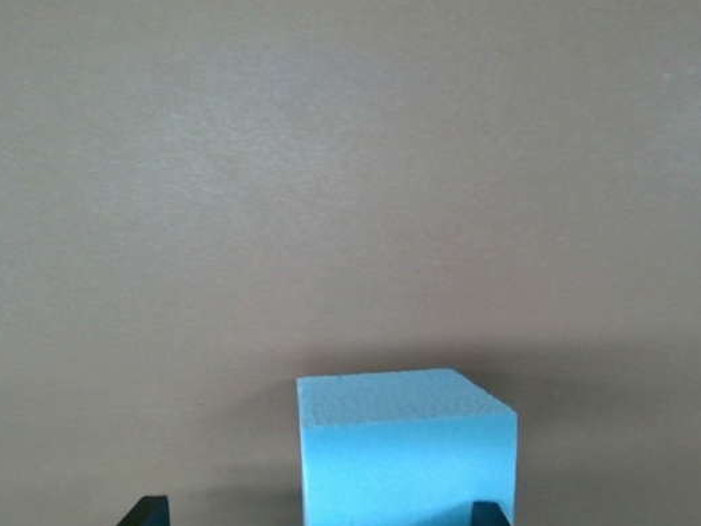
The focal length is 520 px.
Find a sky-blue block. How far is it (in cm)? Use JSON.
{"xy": [404, 447], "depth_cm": 13.9}
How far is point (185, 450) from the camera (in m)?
0.20
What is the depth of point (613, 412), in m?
0.20
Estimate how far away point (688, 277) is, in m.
0.19
